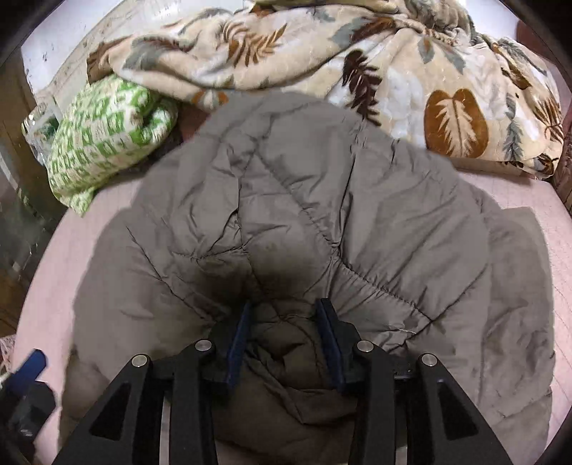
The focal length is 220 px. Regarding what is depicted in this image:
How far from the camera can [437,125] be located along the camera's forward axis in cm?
21.3

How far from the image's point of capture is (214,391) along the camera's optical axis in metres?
0.06

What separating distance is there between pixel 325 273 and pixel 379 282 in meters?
0.03

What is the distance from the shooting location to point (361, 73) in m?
0.21

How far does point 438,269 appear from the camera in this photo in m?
0.10

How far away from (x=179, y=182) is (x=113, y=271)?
0.10 metres

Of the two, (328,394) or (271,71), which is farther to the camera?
(271,71)

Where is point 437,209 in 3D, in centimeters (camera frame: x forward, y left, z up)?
(11.1, -9.6, 2.3)

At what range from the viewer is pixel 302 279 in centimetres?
11.6

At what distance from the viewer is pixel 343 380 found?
0.06 metres

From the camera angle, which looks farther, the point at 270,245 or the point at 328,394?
the point at 270,245

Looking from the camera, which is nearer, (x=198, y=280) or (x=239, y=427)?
(x=239, y=427)

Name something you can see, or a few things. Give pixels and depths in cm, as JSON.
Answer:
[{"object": "jacket", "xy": [304, 200], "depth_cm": 12.4}]

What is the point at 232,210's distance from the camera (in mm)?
126

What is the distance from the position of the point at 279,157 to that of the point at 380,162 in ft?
0.22

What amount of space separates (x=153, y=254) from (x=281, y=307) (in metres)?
0.10

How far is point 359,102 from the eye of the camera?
0.23m

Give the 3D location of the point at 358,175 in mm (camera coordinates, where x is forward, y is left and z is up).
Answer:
(125, -47, 44)
